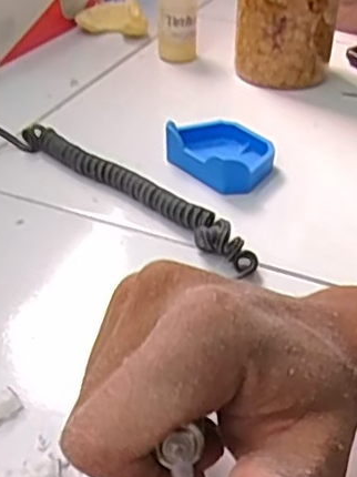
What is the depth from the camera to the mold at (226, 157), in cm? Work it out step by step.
Edge pixels: (166, 123), (265, 178)
Real size parallel to the image plane ≈ 8.3 cm
Size in the image = √((265 - 166)² + (178 - 123)²) = 113 px
Focal length ≈ 680 px
Distance = focal length × real size / size in the image = 680 × 8.3 / 113 = 49.9 cm
